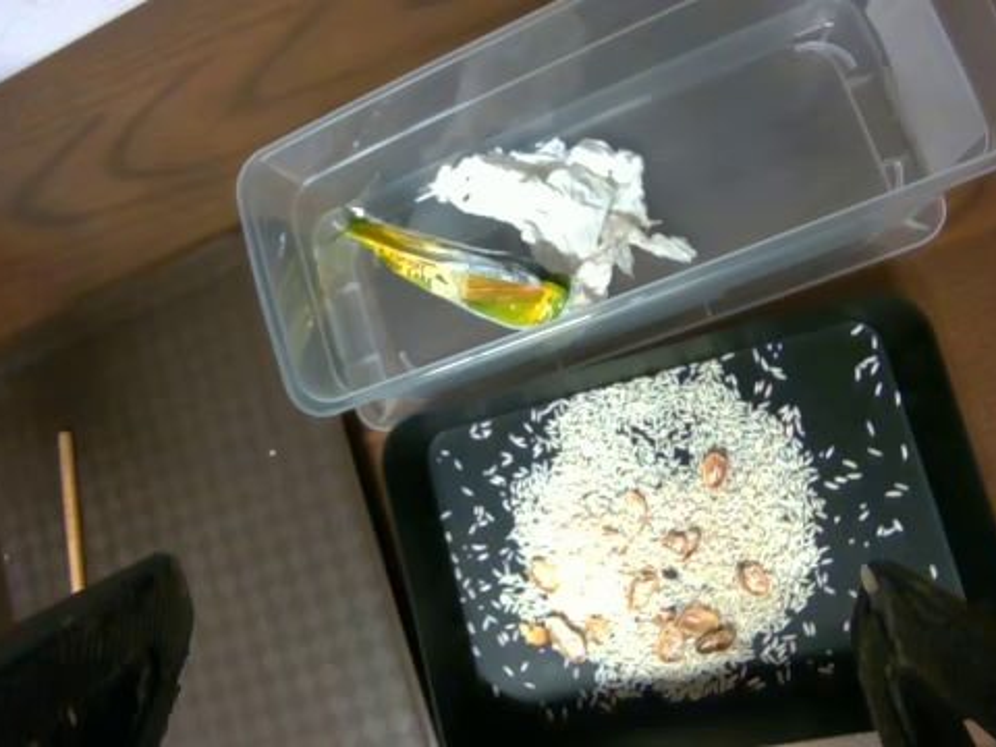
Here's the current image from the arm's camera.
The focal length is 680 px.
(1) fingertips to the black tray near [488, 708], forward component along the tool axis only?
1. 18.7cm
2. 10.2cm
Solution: 1.
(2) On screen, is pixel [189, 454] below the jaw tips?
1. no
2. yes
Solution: 1.
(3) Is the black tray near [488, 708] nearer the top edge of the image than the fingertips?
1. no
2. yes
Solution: 1.
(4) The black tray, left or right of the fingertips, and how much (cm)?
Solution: left: 1.5cm
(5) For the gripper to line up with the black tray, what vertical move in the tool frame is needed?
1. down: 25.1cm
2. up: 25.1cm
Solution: 1.
